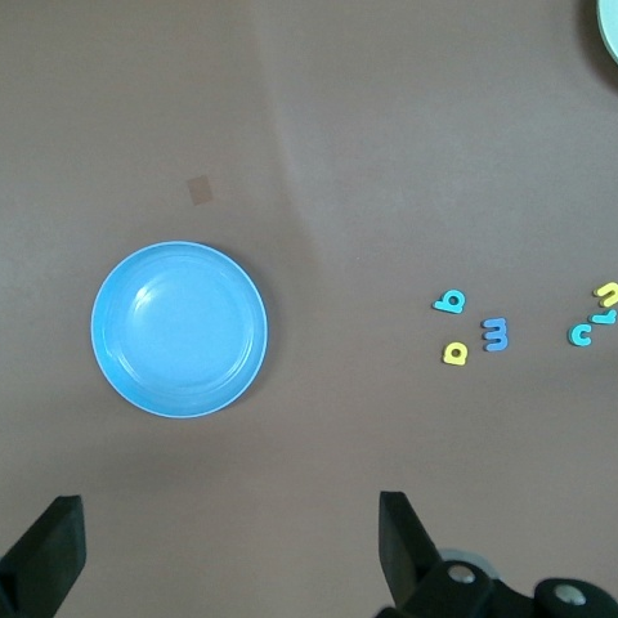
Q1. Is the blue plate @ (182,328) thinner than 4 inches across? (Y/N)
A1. N

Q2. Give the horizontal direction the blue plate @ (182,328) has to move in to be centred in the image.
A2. Right

